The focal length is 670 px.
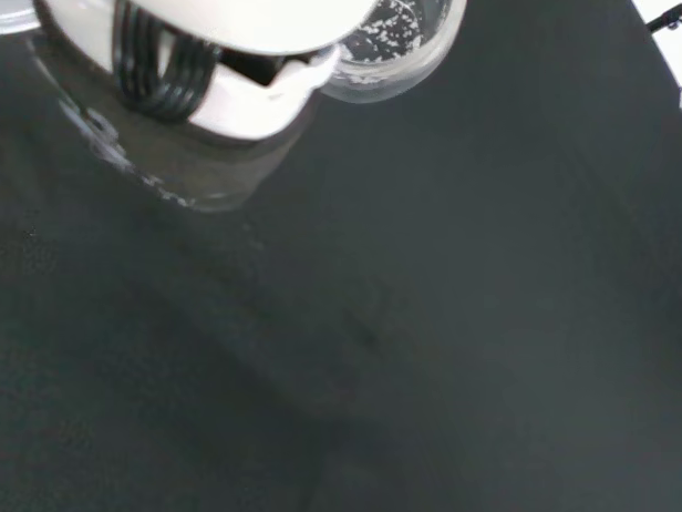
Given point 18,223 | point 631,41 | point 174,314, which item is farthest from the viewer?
point 631,41

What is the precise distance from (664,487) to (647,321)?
0.540 feet

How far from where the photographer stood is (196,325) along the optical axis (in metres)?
0.341

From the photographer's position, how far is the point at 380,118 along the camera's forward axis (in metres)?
0.476

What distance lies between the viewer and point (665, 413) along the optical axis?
69.8 cm

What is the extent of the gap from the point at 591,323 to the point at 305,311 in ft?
1.147

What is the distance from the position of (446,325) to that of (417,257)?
53 millimetres

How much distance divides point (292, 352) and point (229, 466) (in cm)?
7.1

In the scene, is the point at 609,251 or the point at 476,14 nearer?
the point at 476,14

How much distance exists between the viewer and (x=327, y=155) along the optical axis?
432 mm

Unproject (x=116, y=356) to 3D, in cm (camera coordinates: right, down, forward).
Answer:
(-10.2, 4.6, 31.0)

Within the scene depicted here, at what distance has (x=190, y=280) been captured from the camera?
1.129 feet

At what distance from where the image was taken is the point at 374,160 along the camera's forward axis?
1.521 ft

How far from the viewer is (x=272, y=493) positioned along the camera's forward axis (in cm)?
35.2

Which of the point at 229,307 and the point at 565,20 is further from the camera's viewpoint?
the point at 565,20

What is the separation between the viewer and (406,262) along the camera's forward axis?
1.524 ft

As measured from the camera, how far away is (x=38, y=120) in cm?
30.8

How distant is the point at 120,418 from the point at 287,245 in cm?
13.6

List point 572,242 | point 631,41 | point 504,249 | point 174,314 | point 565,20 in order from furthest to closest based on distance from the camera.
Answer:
point 631,41
point 565,20
point 572,242
point 504,249
point 174,314

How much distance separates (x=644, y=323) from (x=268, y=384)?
1.626 ft

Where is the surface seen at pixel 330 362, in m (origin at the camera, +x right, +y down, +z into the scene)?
(-0.006, 0.063, 0.398)

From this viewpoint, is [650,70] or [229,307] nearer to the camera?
[229,307]

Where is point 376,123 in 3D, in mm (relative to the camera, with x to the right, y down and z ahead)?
(25, -93, 473)
